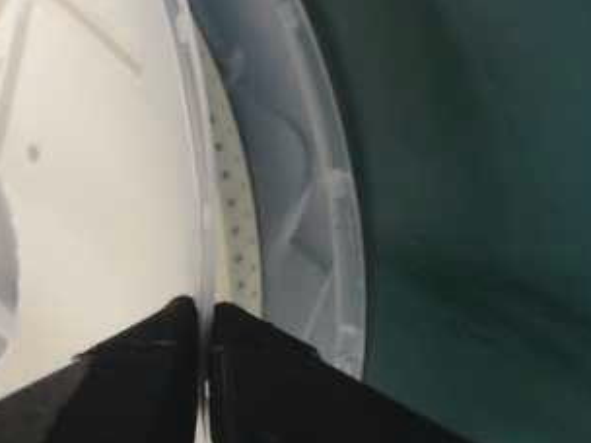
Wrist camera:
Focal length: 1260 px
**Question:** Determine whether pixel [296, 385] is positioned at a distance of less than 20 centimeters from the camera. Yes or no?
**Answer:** Yes

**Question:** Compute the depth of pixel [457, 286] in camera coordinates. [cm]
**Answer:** 15.9 centimeters

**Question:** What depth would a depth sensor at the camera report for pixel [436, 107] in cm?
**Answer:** 15.6 centimeters

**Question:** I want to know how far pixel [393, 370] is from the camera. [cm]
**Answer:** 17.9 centimeters

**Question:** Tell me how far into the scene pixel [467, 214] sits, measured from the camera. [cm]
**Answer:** 15.7 centimeters

